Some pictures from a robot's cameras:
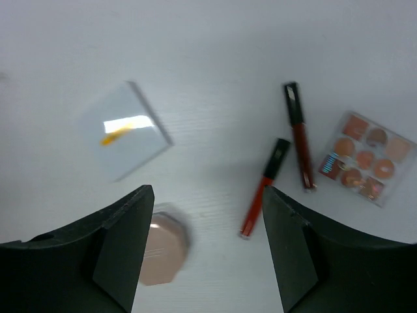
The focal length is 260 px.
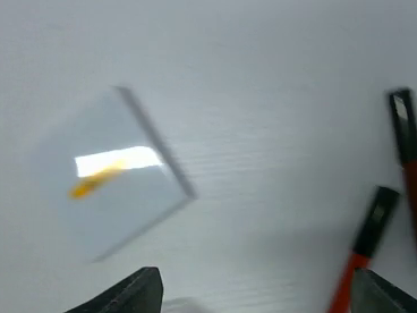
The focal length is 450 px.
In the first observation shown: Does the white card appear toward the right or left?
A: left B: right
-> A: left
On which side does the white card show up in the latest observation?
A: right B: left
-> B: left
